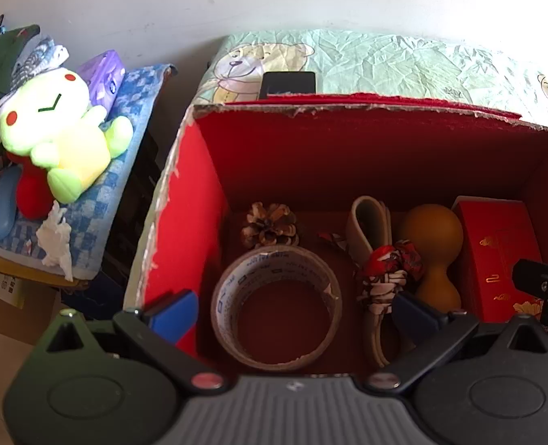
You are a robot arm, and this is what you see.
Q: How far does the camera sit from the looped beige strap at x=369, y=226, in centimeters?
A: 22.3 centimeters
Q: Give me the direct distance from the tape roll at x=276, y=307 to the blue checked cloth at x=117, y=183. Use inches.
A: 10.5 inches
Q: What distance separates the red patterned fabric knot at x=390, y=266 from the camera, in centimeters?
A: 19.5 centimeters
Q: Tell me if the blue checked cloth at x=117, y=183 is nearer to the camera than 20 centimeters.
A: nope
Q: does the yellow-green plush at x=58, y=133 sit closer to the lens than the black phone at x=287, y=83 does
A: yep
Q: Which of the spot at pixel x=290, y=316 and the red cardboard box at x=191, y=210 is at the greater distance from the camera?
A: the spot at pixel x=290, y=316
